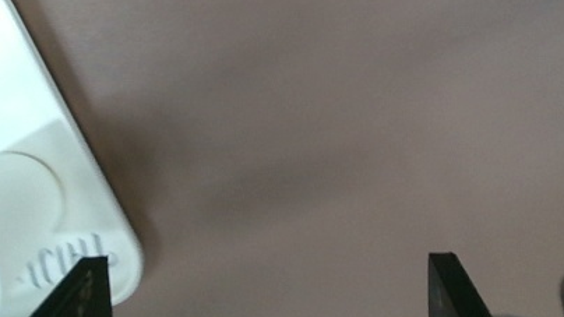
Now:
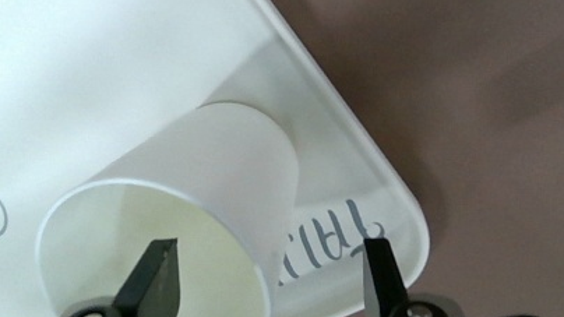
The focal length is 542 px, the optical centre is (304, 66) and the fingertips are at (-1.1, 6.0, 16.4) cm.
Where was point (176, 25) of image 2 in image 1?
out of view
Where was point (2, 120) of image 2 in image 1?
out of view
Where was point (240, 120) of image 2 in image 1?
[23, 171]
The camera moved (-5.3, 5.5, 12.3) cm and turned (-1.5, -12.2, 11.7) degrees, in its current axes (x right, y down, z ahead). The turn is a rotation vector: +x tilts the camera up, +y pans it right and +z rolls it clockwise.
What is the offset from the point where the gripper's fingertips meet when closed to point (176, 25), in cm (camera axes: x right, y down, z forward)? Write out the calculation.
Same point in image 1: out of view, so can't triangulate
Estimated depth ≈ 22.3 cm
Right of the camera = (x − centre x) × depth ÷ focal length = (176 − 304) × 22.3 ÷ 542 = -5.3 cm
Down from the camera = (y − centre y) × depth ÷ focal length = (25 − 66) × 22.3 ÷ 542 = -1.7 cm
Offset = (right, down, depth) − fingertips = (-5.3, -1.7, 22.3) − (-1.1, 6.0, 16.4) = (-4.2, -7.7, 5.9) cm
Between the fingers? no
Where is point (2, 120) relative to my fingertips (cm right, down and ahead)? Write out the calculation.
Same point in image 1: out of view, so can't triangulate
Estimated depth ≈ 25.9 cm
Right of the camera ≈ -14.6 cm
Down from the camera ≈ 2.6 cm
Offset = (right, down, depth) − fingertips = (-14.6, 2.6, 25.9) − (-1.1, 6.0, 16.4) = (-13.5, -3.4, 9.5) cm
Between the fingers? no
